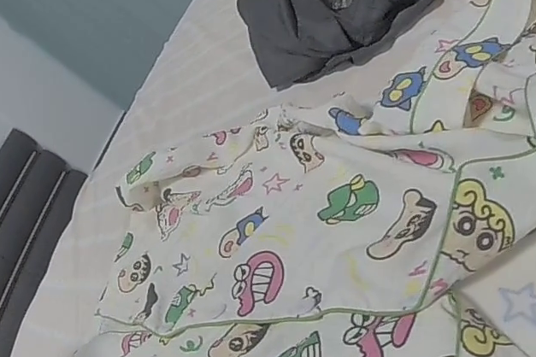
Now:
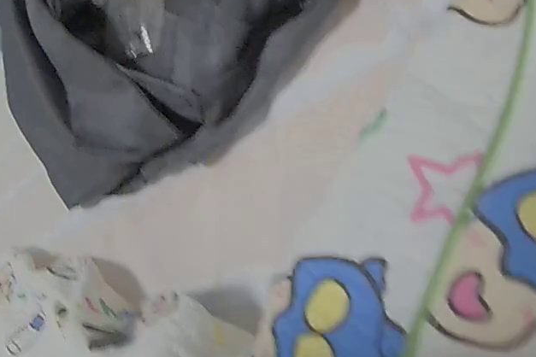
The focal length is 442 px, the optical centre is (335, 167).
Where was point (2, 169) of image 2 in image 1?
[200, 83]
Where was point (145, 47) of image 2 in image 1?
[343, 5]
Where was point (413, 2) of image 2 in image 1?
[461, 2]
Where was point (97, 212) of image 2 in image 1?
[286, 91]
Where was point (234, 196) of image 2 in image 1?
[370, 75]
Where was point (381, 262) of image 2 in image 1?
[422, 68]
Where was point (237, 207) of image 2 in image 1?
[370, 78]
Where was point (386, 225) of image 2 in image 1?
[427, 59]
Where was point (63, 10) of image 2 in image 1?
out of view
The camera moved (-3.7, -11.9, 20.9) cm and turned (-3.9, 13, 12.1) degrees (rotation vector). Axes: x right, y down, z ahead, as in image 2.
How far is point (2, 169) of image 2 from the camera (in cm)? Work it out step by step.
Match in image 1: (200, 83)
Lens distortion: too large to triangulate
Depth ≈ 41.2 cm
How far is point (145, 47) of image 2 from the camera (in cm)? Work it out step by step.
Match in image 1: (343, 5)
Lens distortion: too large to triangulate
Depth ≈ 17.6 cm
